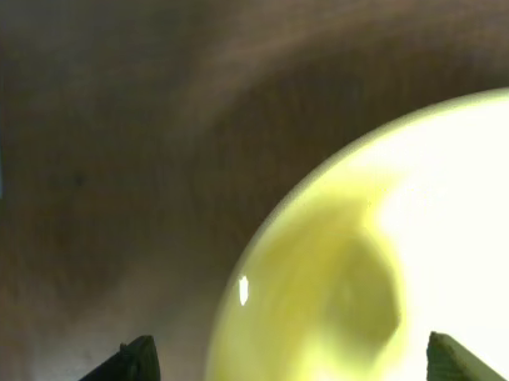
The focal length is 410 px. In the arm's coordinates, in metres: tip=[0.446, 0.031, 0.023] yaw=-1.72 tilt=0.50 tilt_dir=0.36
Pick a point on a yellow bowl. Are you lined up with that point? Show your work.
Yellow bowl: pixel (484, 227)
Spot straight below the gripper: (305, 327)
Error right in the picture: about 0.049 m
Error up in the picture: about 0.030 m
Picture right, in the arm's axes = (cos(yaw), sin(yaw)) = (cos(-1.72), sin(-1.72)) = (-0.149, -0.989)
Picture up, in the arm's axes = (-sin(yaw), cos(yaw)) = (0.989, -0.149)
Move = error right * picture right + error up * picture up = 0.049 * (-0.149, -0.989) + 0.030 * (0.989, -0.149) = (0.022, -0.053) m
Goal = tip + move = (0.446, 0.031) + (0.022, -0.053) = (0.468, -0.022) m
Length of the move = sqrt(0.022^2 + (-0.053)^2) = 0.057 m
Lined up (within 0.02 m)? 0.057 >= 0.02, so no
